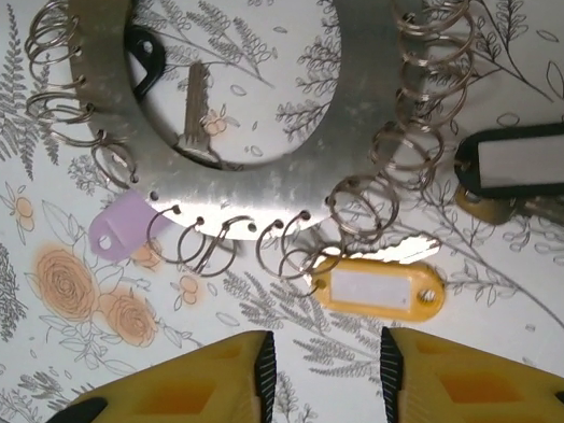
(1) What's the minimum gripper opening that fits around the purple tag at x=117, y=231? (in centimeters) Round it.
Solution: about 2 centimeters
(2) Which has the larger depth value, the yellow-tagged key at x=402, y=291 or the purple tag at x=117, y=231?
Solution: the purple tag
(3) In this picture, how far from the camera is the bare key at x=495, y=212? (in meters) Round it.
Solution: about 0.14 meters
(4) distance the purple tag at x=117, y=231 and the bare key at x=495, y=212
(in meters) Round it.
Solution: about 0.15 meters
